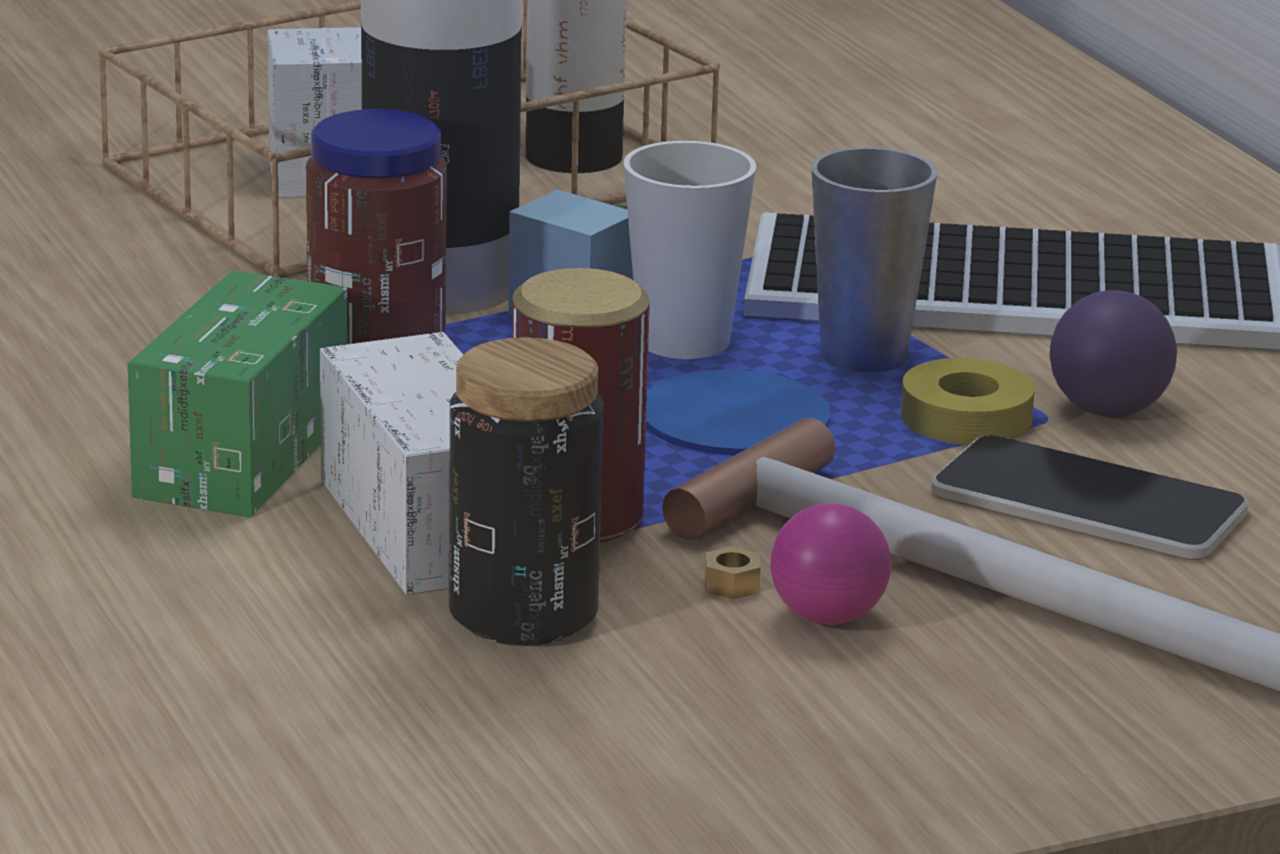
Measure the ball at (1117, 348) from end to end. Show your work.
Real size ≈ 6.5 cm
Edge pixels: (1068, 398), (1157, 309)
Apparent size = √((1157 - 1068)² + (398 - 309)²) = 126 px
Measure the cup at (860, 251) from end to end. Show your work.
Real size ≈ 12.1 cm
Edge pixels: (842, 368), (877, 147)
Apparent size = √((877 - 842)² + (368 - 147)²) = 224 px
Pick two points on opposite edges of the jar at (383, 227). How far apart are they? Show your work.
Real size ≈ 7.3 cm
Edge pixels: (306, 227), (445, 227)
Apparent size = 445 - 306 = 139 px
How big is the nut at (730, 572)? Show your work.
Real size ≈ 2.6 cm
Edge pixels: (705, 572), (759, 572)
Apparent size = 759 - 705 = 54 px
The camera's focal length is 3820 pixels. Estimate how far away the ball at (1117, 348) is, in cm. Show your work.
Depth = focal length × real size / apparent size = 3820 × 6.5 / 126 = 197.1 cm
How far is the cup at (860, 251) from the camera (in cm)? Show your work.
Depth = focal length × real size / apparent size = 3820 × 12.1 / 224 = 206.3 cm
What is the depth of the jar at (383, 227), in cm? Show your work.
Depth = focal length × real size / apparent size = 3820 × 7.3 / 139 = 200.6 cm
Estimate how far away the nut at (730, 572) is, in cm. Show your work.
Depth = focal length × real size / apparent size = 3820 × 2.6 / 54 = 183.9 cm
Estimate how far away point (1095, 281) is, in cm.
214.5
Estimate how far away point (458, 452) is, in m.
1.74
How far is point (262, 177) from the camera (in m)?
2.31
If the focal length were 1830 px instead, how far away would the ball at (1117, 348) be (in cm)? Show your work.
Depth = focal length × real size / apparent size = 1830 × 6.5 / 126 = 94.4 cm
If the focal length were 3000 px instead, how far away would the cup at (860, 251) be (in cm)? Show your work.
Depth = focal length × real size / apparent size = 3000 × 12.1 / 224 = 162.1 cm
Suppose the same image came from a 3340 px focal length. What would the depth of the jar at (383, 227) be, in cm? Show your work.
Depth = focal length × real size / apparent size = 3340 × 7.3 / 139 = 175.4 cm
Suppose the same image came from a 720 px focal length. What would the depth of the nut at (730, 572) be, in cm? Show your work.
Depth = focal length × real size / apparent size = 720 × 2.6 / 54 = 34.7 cm
